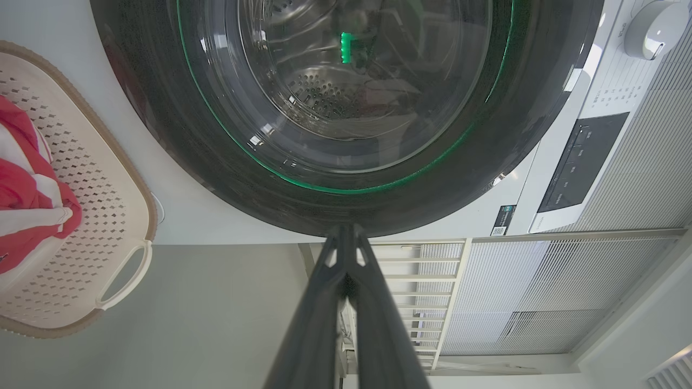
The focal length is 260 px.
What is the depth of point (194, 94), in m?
0.30
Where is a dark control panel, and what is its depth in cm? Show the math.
Pixel: (583, 162)
Endpoints: (556, 210), (603, 115)
Apparent size = √((603 - 556)² + (210 - 115)²) = 106 px
Real size ≈ 15.6 cm
Depth = focal length · real size / apparent size = 260 · 15.6 / 106 = 38.3 cm
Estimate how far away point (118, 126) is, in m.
0.35
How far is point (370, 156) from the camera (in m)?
0.37
